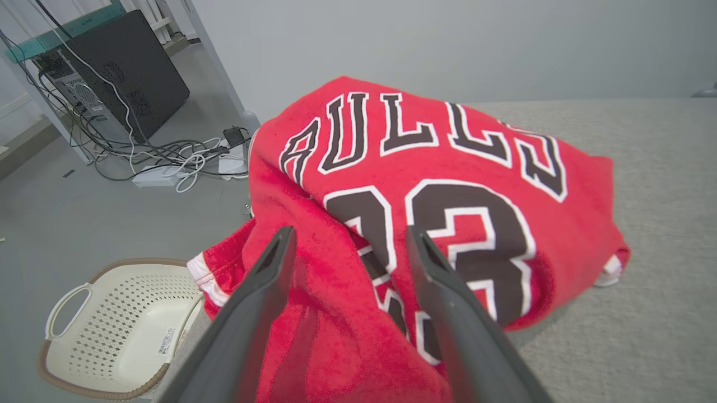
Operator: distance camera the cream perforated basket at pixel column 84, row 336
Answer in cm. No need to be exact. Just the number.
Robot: 54
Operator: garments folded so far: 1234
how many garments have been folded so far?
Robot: 1234 garments have been folded so far.
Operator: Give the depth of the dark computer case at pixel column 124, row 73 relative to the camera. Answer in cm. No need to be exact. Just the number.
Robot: 111
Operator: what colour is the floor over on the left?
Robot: grey
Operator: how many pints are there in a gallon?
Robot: there are 8 pints in a gallon.
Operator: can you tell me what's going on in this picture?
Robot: a gripper is reaching over a crumpled red garment with big black and white lettering, lying on a grey surface with a basket, cables and a dark computer case off to the left.
